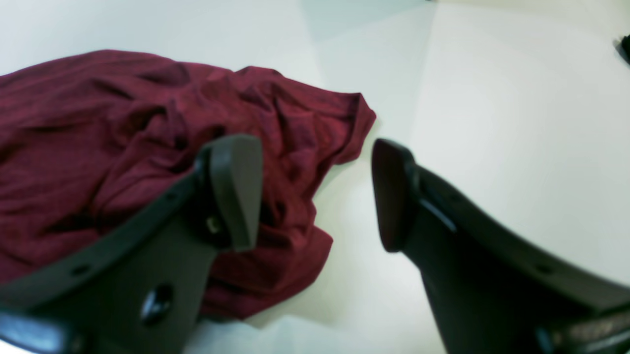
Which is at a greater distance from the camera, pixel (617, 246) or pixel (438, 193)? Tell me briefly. Between pixel (617, 246) and pixel (438, 193), the one lying at greater depth is pixel (617, 246).
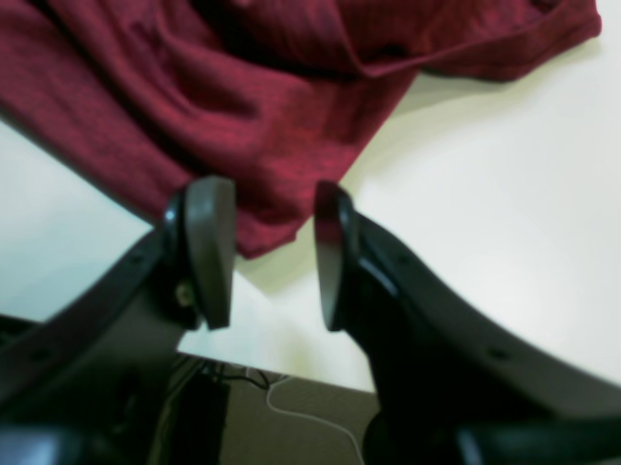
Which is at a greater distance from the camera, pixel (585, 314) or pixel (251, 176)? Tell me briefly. Between pixel (585, 314) and pixel (251, 176), the one lying at greater depth is pixel (585, 314).
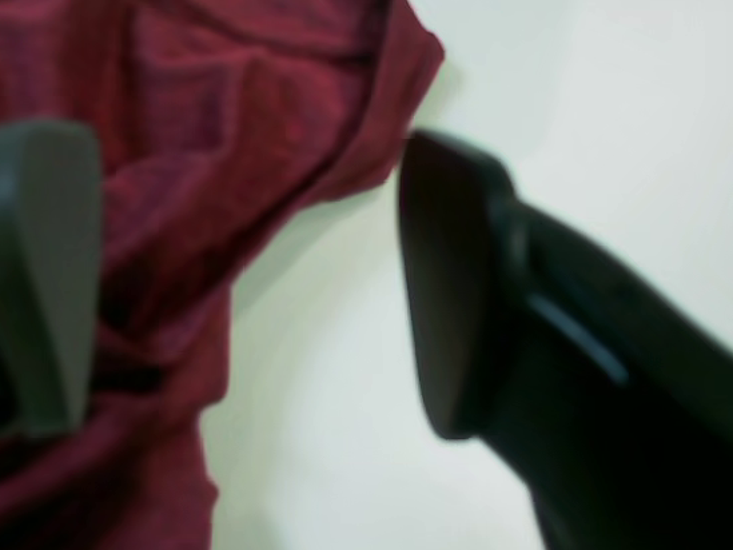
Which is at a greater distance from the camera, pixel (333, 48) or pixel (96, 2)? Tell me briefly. Between pixel (333, 48) and pixel (96, 2), the one lying at greater depth is pixel (333, 48).
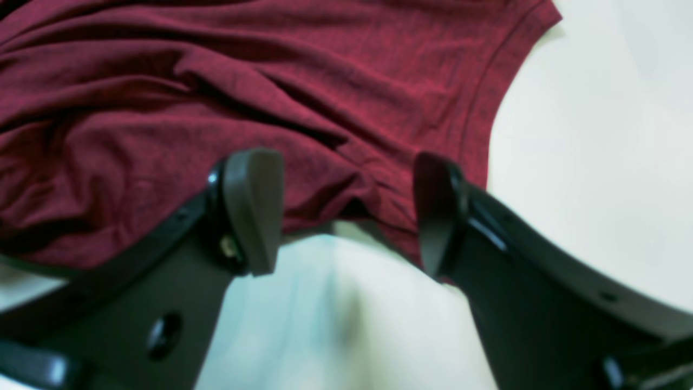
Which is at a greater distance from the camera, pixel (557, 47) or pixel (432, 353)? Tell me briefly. Between pixel (557, 47) and pixel (432, 353), the one lying at greater depth is pixel (557, 47).
